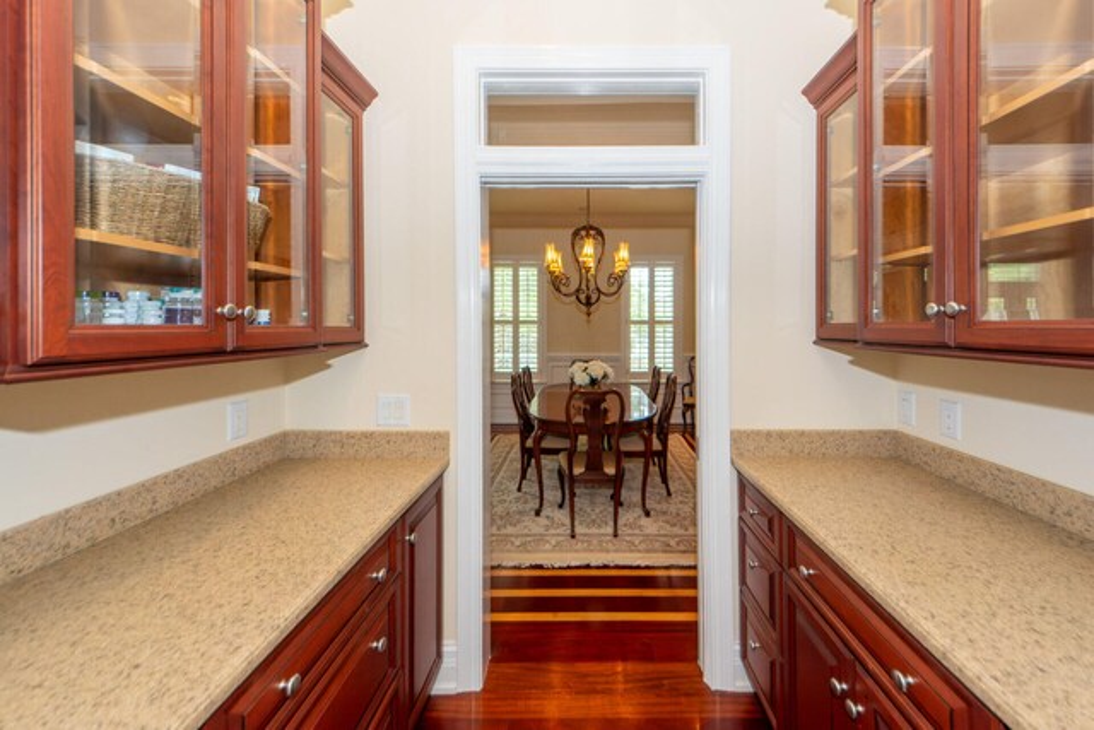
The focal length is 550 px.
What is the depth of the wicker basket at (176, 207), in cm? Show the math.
Edges: (76, 190), (269, 221)
Real size ≈ 35.8 cm
Apparent size = sqrt((269 - 76)^2 + (221 - 190)^2) = 195 px
Distance from the camera = focal length * real size / apparent size = 550 * 35.8 / 195 = 101.0 cm
